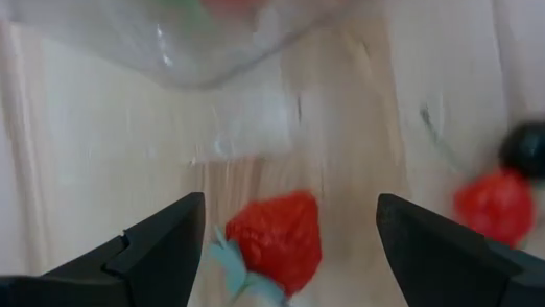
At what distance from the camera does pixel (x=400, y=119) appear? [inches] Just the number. 5.2
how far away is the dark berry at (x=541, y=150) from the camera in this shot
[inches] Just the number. 4.6
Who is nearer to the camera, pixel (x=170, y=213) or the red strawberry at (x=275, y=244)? pixel (x=170, y=213)
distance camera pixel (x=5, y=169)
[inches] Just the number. 4.7
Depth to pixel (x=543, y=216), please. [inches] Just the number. 5.4
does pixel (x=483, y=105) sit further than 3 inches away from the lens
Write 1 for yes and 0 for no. 1
